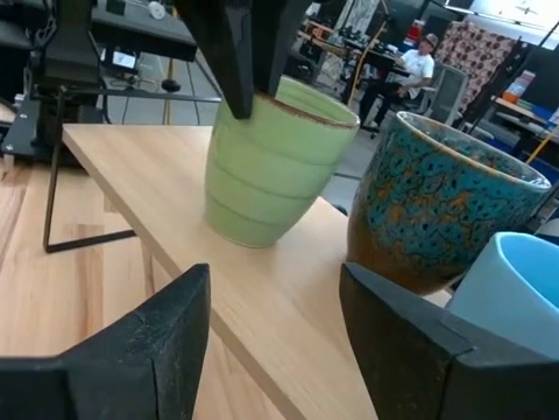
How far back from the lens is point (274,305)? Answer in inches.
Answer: Estimated at 9.1 inches.
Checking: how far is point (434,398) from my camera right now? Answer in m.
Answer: 0.066 metres or so.
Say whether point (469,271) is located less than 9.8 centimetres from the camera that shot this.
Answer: no
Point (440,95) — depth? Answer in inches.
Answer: Its depth is about 125.0 inches.
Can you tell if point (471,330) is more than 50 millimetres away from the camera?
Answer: yes
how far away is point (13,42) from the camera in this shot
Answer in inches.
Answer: About 26.8 inches.
